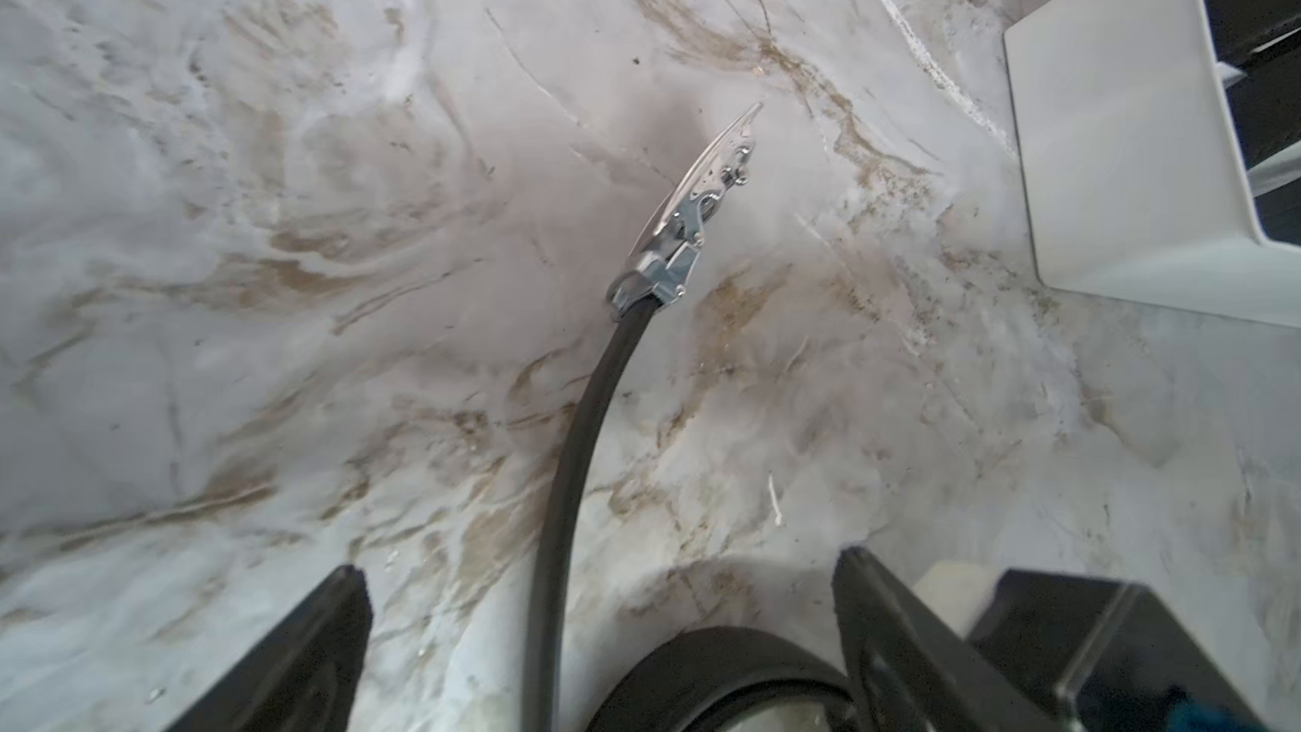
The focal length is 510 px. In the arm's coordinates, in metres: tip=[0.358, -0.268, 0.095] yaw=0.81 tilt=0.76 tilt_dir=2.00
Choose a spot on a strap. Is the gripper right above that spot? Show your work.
Strap: pixel (568, 456)
Where the gripper would land: (504, 517)
Offset right in the image ≈ 0.020 m
Offset up in the image ≈ 0.018 m
Image right, in the arm's axes = (cos(yaw), sin(yaw)) = (cos(0.81), sin(0.81)) = (0.689, 0.724)
Image up, in the arm's axes = (-sin(yaw), cos(yaw)) = (-0.724, 0.689)
Move = offset right · image right + offset up · image up = 0.020 · (0.689, 0.724) + 0.018 · (-0.724, 0.689) = (0.001, 0.027) m
Goal = tip + move = (0.358, -0.268) + (0.001, 0.027) = (0.359, -0.241) m
Length of the move = √(0.001² + 0.027²) = 0.027 m
Lined up (within 0.02 m)? 0.027 ≥ 0.02, so no
